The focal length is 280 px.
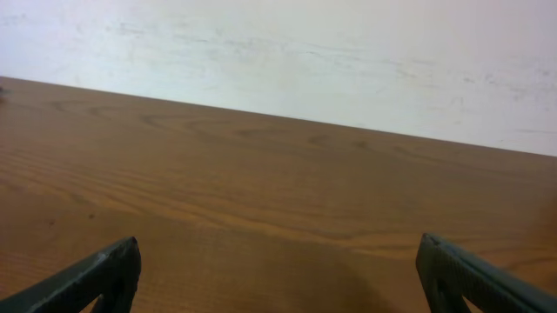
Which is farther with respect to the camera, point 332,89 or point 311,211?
point 332,89

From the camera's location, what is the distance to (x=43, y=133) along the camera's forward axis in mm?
464

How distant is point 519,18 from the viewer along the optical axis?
0.47m

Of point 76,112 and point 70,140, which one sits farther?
point 76,112

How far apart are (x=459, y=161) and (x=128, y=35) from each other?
2.285 feet

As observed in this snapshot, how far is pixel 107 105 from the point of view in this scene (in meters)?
0.58

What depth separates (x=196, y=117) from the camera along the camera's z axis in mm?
575

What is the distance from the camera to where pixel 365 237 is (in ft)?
1.09

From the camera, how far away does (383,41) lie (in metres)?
0.51

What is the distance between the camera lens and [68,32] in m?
0.59

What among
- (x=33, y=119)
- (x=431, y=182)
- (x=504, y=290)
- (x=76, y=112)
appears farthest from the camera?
(x=76, y=112)

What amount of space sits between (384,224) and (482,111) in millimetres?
376

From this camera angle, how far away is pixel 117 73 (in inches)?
24.38

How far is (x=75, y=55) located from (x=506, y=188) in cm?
87.6

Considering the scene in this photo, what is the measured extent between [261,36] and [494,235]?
48.5cm

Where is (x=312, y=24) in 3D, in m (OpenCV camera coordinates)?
(0.068, -0.239, 0.515)

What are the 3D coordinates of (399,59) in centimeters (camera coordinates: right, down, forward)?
(23.0, -17.9, 52.4)

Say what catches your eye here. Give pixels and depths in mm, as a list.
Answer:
- pale wall [287, 52]: 545 mm
